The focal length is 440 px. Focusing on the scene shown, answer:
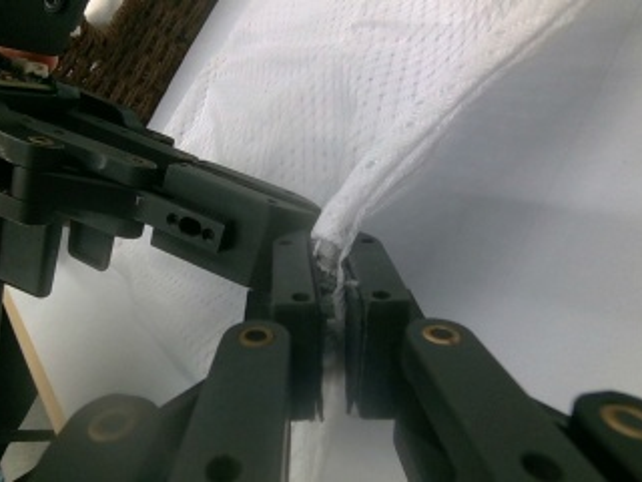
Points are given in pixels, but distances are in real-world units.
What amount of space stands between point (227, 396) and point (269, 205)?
49 mm

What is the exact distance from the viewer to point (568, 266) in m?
0.129

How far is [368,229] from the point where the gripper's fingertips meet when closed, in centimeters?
6.6

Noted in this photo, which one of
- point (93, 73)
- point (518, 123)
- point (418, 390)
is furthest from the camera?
point (93, 73)

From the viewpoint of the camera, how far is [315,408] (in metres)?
0.079

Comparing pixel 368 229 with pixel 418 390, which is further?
pixel 368 229

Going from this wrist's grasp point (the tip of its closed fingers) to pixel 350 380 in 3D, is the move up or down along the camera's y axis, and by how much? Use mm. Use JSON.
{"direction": "down", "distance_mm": 20}

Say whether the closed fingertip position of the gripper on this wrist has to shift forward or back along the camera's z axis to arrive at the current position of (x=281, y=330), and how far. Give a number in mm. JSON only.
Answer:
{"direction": "back", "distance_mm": 43}

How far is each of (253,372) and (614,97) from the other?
14.1 centimetres

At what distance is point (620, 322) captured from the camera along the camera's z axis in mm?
117

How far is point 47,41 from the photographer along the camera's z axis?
0.473 feet

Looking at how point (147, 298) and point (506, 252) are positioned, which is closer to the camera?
point (506, 252)

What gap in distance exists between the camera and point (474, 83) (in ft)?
0.427

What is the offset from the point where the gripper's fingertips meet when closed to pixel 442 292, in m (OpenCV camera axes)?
(0.040, 0.011, 0.035)

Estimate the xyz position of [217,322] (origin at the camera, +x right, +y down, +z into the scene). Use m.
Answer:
(-0.051, 0.040, 0.210)

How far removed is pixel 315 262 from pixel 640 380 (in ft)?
0.277

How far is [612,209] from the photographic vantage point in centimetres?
12.8

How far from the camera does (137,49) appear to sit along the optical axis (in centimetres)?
34.5

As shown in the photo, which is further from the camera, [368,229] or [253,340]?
[368,229]

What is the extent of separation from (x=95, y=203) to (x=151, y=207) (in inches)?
0.54

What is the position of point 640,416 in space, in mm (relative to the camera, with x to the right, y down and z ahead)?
(38, 21, 55)

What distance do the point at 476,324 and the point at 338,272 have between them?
0.207 ft

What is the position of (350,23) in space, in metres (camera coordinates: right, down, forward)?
(0.015, -0.112, 0.225)

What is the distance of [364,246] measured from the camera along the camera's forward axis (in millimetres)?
102

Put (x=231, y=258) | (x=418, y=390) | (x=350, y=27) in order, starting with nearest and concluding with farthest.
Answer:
(x=418, y=390) → (x=231, y=258) → (x=350, y=27)

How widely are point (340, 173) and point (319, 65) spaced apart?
69 mm

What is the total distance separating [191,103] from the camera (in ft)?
1.025
